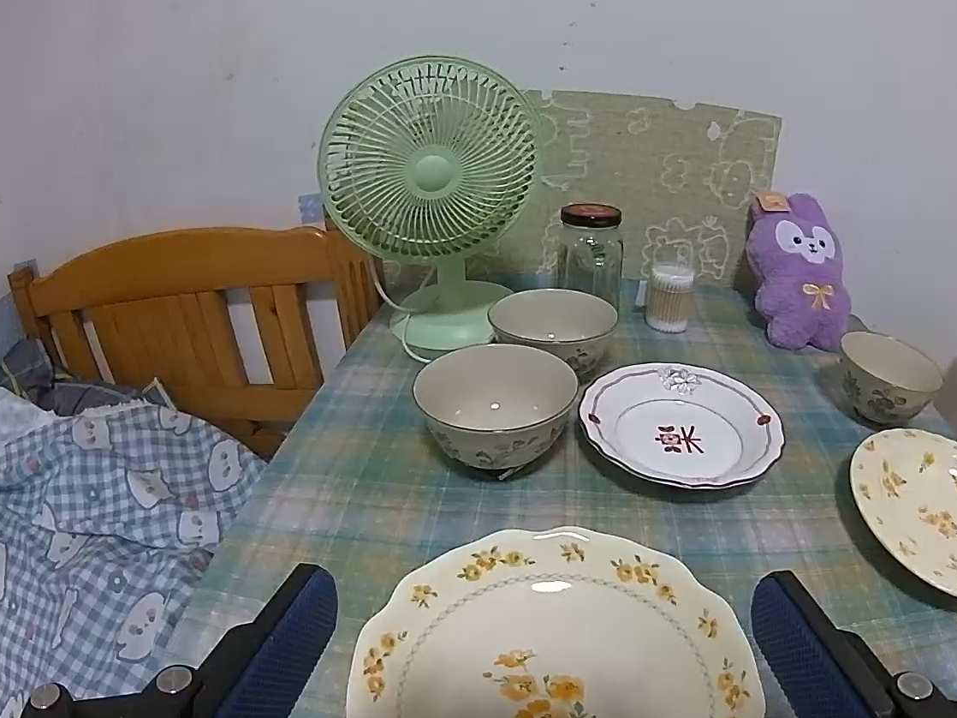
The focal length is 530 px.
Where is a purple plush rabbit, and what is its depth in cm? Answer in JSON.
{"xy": [799, 272], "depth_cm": 58.2}
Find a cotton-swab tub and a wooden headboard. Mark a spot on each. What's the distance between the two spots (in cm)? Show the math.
Cotton-swab tub: at (669, 298), depth: about 60.6 cm
Wooden headboard: at (187, 319), depth: about 76.3 cm
Gap in the image plane: about 77.7 cm
Depth gap = 76.3 - 60.6 = 15.7 cm
Total distance = sqrt(gap in the image plane^2 + depth gap^2) = sqrt(77.7^2 + 15.7^2) = 79.3 cm
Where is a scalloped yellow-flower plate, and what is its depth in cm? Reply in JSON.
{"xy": [551, 695], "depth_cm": 26.0}
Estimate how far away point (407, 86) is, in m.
0.394
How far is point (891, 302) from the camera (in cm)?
71.0
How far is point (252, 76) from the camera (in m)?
0.560
